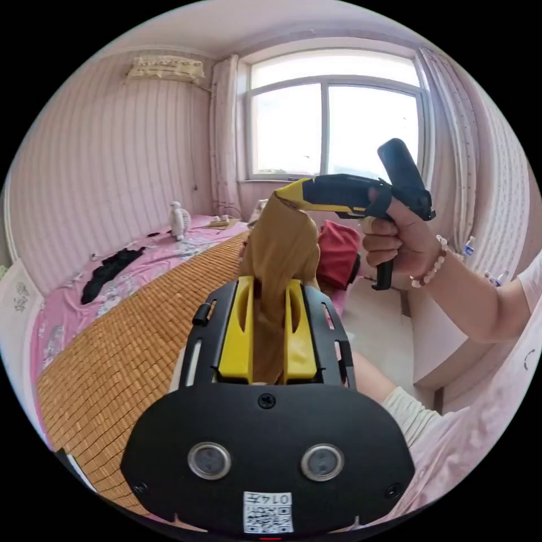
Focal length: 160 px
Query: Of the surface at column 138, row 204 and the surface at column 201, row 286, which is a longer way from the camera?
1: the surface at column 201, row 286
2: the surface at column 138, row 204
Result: 2
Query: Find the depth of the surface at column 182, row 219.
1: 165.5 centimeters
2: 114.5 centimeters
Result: 2
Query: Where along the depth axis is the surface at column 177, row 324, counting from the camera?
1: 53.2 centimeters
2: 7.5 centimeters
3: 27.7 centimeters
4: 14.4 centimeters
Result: 1
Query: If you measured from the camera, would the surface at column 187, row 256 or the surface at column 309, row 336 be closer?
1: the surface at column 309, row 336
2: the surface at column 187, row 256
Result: 1
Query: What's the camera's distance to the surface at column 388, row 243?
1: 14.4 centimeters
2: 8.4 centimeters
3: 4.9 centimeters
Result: 1
